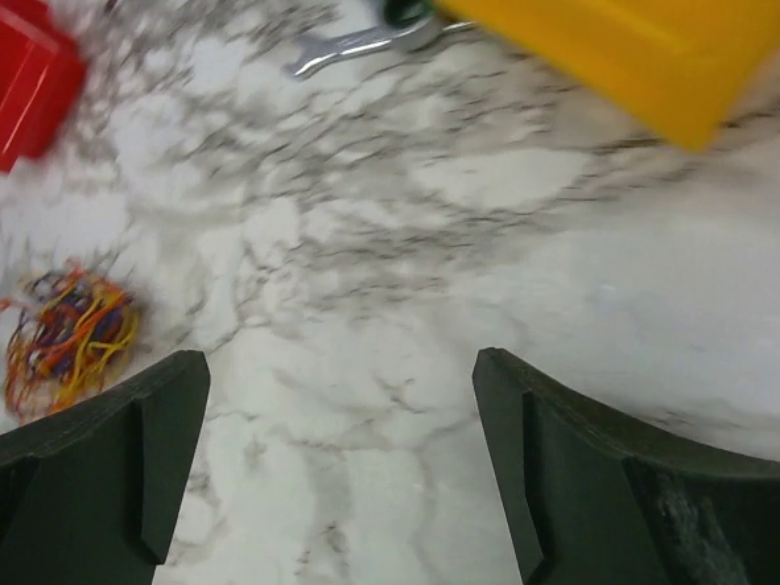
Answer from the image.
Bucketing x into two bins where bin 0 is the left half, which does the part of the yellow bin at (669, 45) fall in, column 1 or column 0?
Column 1
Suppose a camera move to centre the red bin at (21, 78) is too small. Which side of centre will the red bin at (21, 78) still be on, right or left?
Left
